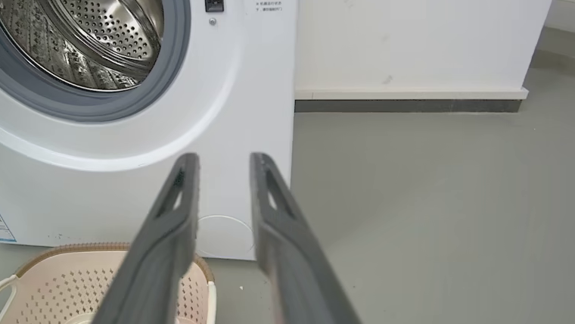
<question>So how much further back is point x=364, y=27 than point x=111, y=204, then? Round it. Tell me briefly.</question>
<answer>Subtracting the depth of point x=111, y=204 from that of point x=364, y=27 gives 43 centimetres.</answer>
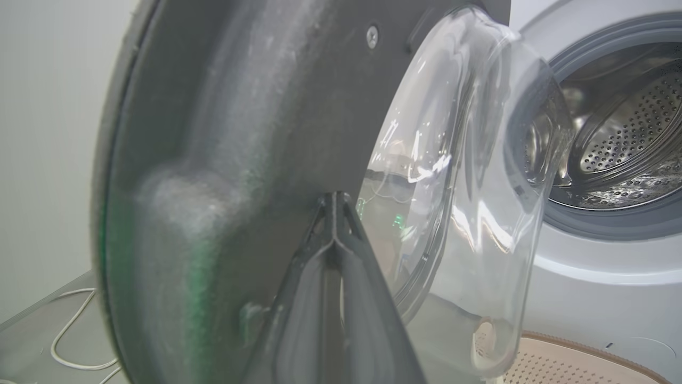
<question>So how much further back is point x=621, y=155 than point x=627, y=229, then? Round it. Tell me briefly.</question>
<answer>Subtracting the depth of point x=627, y=229 from that of point x=621, y=155 gives 23 centimetres.</answer>
